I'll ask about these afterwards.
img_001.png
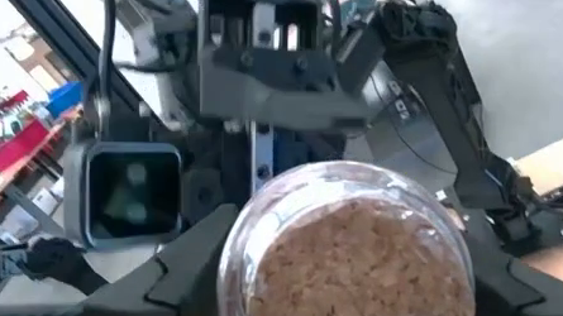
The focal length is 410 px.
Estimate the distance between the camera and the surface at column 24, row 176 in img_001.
The range from the camera to the surface at column 24, row 176 in img_001 is 3971 millimetres.

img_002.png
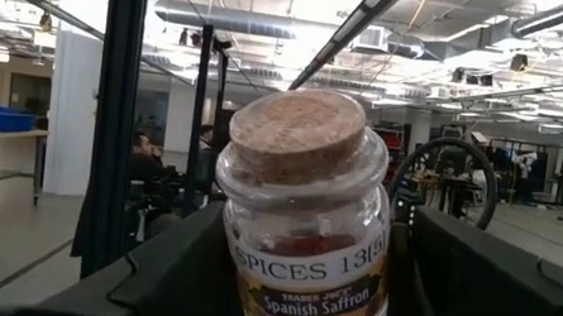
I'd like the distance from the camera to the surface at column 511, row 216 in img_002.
The surface at column 511, row 216 in img_002 is at a depth of 5764 millimetres.

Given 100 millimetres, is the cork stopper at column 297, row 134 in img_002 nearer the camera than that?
Yep.

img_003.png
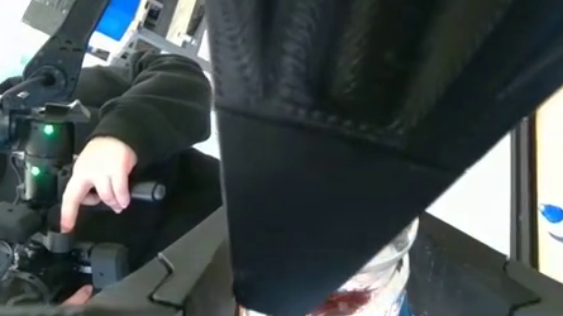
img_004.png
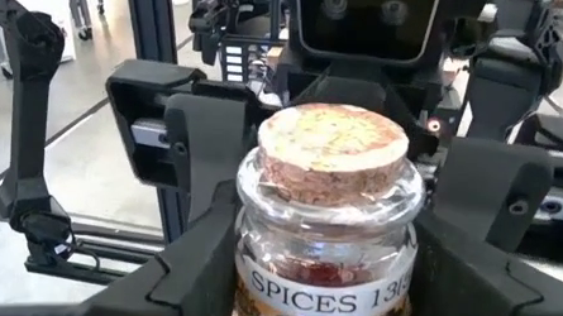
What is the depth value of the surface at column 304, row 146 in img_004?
The surface at column 304, row 146 in img_004 has a depth from the camera of 80 millimetres.

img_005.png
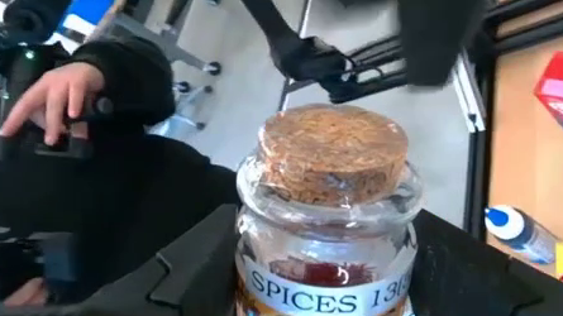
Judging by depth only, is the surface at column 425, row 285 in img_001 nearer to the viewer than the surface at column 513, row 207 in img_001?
Yep.

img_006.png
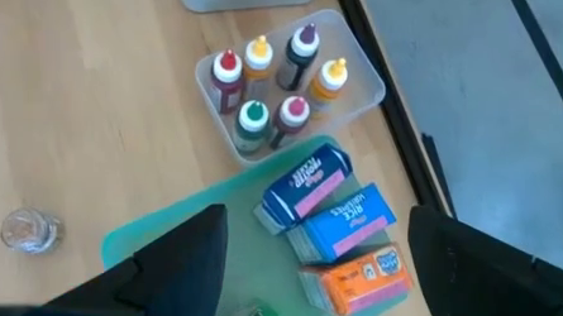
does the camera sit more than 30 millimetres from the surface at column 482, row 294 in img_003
Yep.

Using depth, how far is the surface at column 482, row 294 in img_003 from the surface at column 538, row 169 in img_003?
The distance separating the surface at column 482, row 294 in img_003 and the surface at column 538, row 169 in img_003 is roughly 447 millimetres.

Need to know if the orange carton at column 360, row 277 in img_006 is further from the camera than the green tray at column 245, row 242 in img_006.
Nope.

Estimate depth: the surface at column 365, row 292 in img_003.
Looking through the camera, the surface at column 365, row 292 in img_003 is about 83 millimetres away.

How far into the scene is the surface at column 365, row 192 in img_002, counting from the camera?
Along the camera's viewing axis, the surface at column 365, row 192 in img_002 is 86 millimetres out.

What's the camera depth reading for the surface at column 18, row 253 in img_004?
The surface at column 18, row 253 in img_004 lies at roughly 1873 millimetres from the camera.

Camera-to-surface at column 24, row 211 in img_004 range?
The camera is separated from the surface at column 24, row 211 in img_004 by 635 millimetres.

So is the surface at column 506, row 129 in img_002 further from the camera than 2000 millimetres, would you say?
Yep.

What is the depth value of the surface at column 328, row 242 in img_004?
The estimated depth of the surface at column 328, row 242 in img_004 from the camera is 77 millimetres.

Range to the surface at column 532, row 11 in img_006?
The surface at column 532, row 11 in img_006 sits 1706 millimetres from the camera.

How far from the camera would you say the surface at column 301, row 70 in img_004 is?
Along the camera's viewing axis, the surface at column 301, row 70 in img_004 is 152 millimetres out.

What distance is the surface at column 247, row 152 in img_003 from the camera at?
The camera depth at the surface at column 247, row 152 in img_003 is 54 millimetres.

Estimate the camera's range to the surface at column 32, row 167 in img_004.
The distance from the camera to the surface at column 32, row 167 in img_004 is 650 millimetres.

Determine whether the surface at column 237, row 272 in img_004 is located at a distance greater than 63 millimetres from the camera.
Yep.

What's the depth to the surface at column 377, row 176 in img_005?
The distance between the lens and the surface at column 377, row 176 in img_005 is 75 millimetres.

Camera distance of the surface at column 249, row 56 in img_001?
The surface at column 249, row 56 in img_001 sits 171 millimetres from the camera.

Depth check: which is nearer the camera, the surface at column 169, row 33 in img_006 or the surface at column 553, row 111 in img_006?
Checking the surface at column 169, row 33 in img_006 against the surface at column 553, row 111 in img_006, the one with less depth is the surface at column 169, row 33 in img_006.

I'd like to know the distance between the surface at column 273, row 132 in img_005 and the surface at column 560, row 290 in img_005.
The surface at column 273, row 132 in img_005 and the surface at column 560, row 290 in img_005 sit about 56 millimetres from each other.

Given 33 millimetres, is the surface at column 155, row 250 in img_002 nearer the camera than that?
Nope.

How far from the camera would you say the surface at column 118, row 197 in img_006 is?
The camera sees the surface at column 118, row 197 in img_006 at a depth of 445 millimetres.

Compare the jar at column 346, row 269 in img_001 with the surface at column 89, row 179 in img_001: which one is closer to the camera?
From the camera's viewpoint, the closer of the jar at column 346, row 269 in img_001 and the surface at column 89, row 179 in img_001 is the jar at column 346, row 269 in img_001.

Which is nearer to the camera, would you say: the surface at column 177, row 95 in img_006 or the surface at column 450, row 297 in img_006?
Of the surface at column 177, row 95 in img_006 and the surface at column 450, row 297 in img_006, the shallower in depth is the surface at column 450, row 297 in img_006.

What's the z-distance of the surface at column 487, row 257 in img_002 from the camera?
The camera is separated from the surface at column 487, row 257 in img_002 by 75 millimetres.

